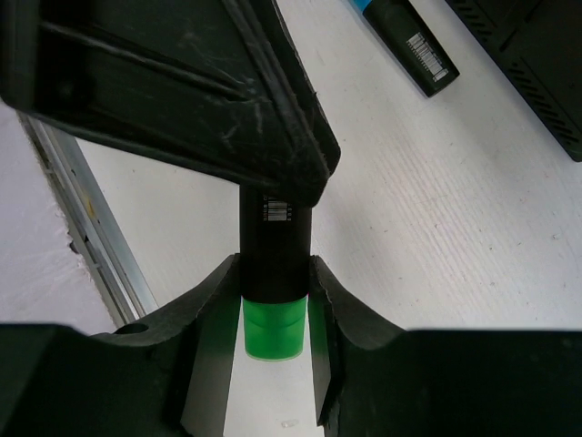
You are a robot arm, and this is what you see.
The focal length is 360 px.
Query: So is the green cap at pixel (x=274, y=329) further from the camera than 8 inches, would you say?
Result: No
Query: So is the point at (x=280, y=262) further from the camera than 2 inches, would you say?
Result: Yes
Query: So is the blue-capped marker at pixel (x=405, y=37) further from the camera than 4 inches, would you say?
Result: Yes
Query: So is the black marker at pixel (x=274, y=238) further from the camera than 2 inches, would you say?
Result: Yes
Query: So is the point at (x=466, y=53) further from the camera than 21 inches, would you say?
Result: No
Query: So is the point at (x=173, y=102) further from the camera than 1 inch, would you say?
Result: Yes
